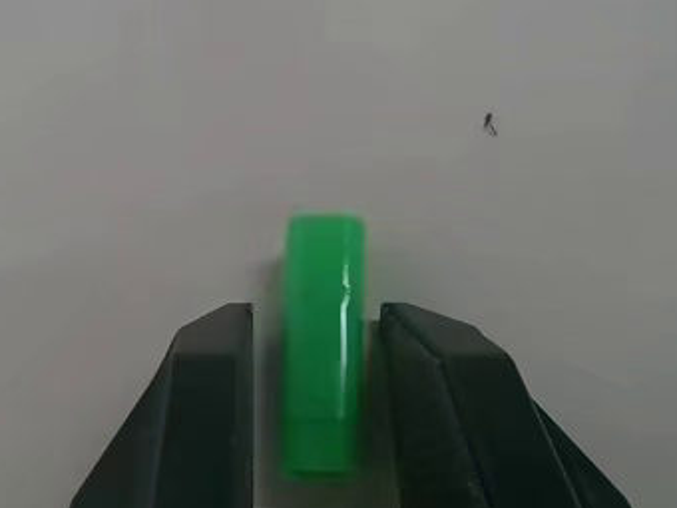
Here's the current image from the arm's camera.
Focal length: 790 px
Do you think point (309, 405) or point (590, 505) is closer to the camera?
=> Point (590, 505), by the look of it.
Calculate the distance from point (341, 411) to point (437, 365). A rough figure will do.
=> ~18mm
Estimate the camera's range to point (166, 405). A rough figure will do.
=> 70mm or so.
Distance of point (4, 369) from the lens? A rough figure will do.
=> 100mm from the camera.
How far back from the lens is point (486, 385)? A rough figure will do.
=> Around 74mm.
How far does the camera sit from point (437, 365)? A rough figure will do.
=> Maybe 76mm.
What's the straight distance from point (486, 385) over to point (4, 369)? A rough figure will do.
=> It comes to 64mm.
